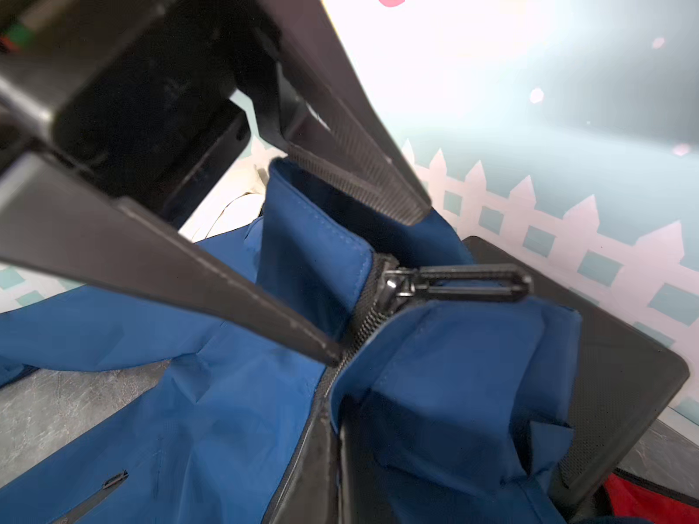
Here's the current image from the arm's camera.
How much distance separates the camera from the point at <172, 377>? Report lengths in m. 0.35
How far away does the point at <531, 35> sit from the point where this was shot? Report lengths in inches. 11
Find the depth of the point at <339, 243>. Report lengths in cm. 9
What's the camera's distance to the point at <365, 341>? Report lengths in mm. 83
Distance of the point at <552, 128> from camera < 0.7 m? Yep.
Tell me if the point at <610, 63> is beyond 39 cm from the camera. Nope.
